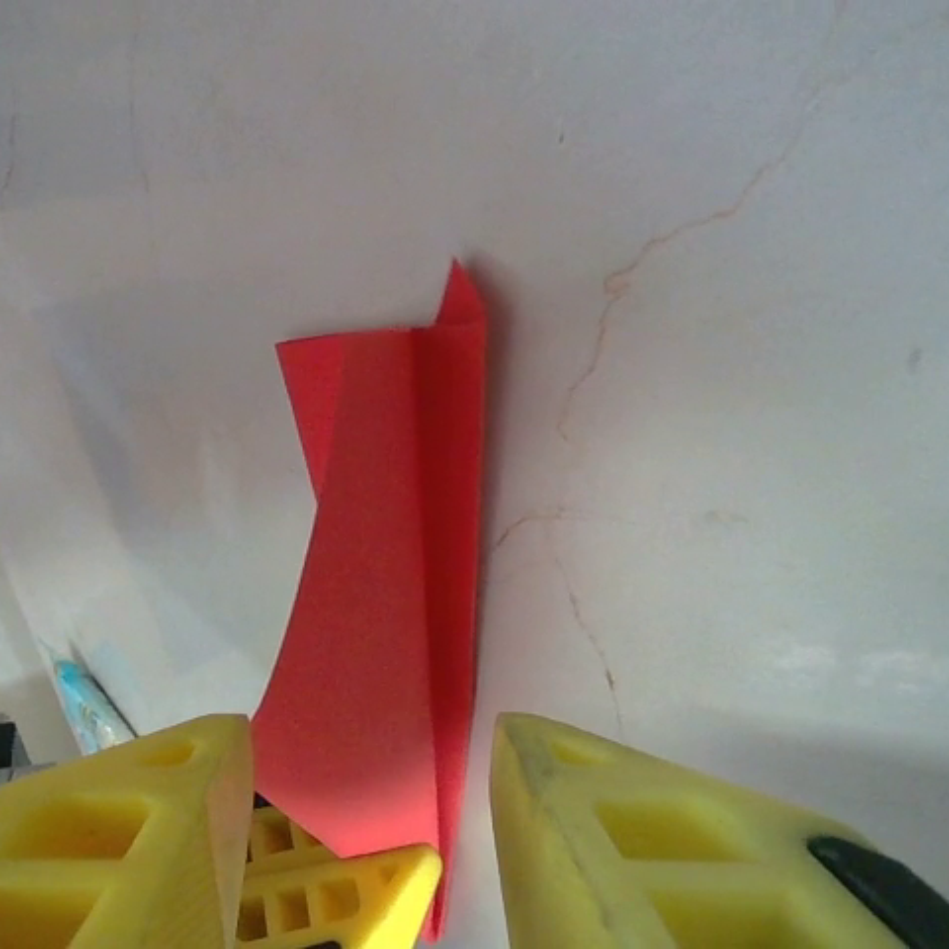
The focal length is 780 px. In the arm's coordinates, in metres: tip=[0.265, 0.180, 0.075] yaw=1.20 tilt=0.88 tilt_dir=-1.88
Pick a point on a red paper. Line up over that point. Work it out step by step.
Red paper: at (362, 720)
Going straight down, the gripper lands at: (671, 553)
Error right in the picture ≈ -0.050 m
Error up in the picture ≈ -0.064 m
Picture right, in the arm's axes = (cos(yaw), sin(yaw)) = (cos(1.20), sin(1.20)) = (0.362, 0.932)
Picture up, in the arm's axes = (-sin(yaw), cos(yaw)) = (-0.932, 0.362)
Move = error right · picture right + error up · picture up = -0.050 · (0.362, 0.932) + (-0.064) · (-0.932, 0.362) = (0.042, -0.070) m
Target = tip + move = (0.265, 0.180) + (0.042, -0.070) = (0.307, 0.110) m
Length of the move = √(0.042² + (-0.070)²) = 0.082 m
Lined up before the move (within 0.02 m)? 0.082 ≥ 0.02, so no
